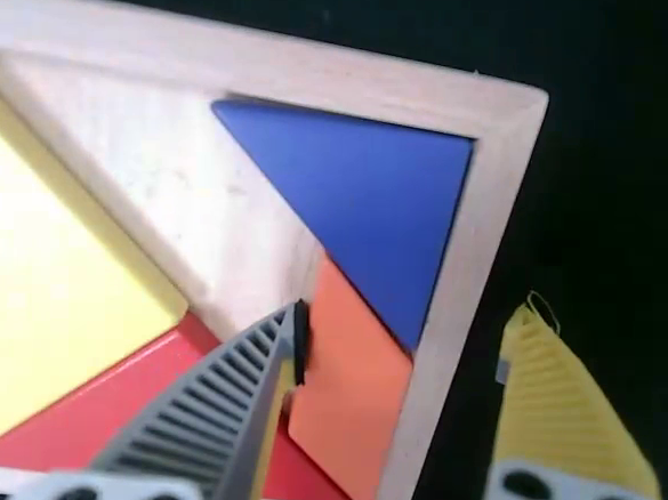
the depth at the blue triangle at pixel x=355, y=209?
4.3 inches from the camera.
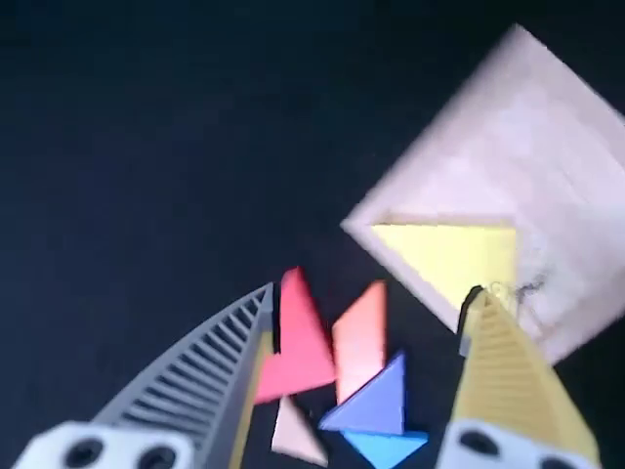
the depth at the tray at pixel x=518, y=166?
8.4 inches from the camera.
